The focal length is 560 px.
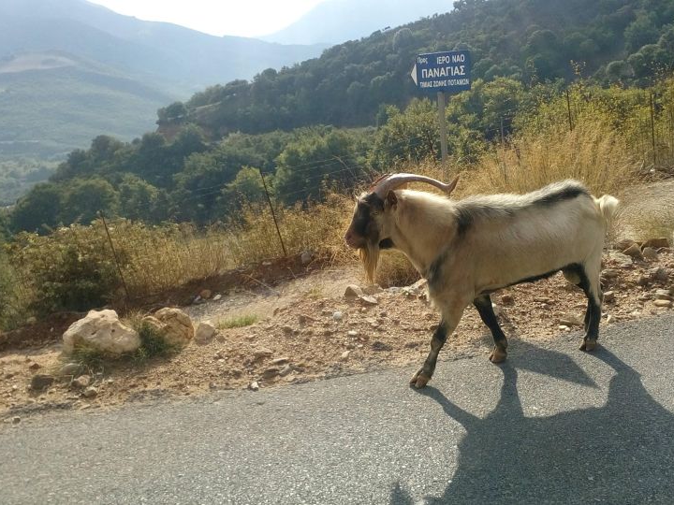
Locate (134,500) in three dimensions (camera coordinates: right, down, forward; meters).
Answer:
(-1.18, 1.45, 3.34)

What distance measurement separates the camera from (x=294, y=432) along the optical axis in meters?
3.89

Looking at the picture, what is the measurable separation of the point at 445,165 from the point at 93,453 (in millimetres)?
6549

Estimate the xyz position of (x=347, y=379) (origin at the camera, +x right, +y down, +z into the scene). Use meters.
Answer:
(0.09, 1.05, 4.67)

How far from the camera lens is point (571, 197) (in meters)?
4.65

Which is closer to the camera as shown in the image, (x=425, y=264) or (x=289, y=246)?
(x=425, y=264)

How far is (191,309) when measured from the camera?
10.2 m

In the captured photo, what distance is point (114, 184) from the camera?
39351mm

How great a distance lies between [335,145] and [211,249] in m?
22.1

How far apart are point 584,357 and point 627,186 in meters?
5.82

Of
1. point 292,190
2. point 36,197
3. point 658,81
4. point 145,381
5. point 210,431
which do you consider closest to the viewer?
point 210,431

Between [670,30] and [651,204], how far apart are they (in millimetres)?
30718

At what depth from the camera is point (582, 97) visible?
13.3 metres

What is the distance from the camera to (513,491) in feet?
9.77

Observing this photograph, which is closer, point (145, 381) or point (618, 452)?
point (618, 452)

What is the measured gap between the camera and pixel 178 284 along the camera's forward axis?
11.1 metres

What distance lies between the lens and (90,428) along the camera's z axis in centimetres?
436

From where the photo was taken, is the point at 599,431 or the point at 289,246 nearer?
the point at 599,431

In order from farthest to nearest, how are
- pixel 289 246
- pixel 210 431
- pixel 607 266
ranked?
pixel 289 246 → pixel 607 266 → pixel 210 431

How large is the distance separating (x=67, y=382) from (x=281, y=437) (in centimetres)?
240

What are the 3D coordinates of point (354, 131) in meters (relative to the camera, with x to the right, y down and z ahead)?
(1.37, -9.47, 44.10)

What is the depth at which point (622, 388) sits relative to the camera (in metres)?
3.96

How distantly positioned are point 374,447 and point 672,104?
1233 centimetres
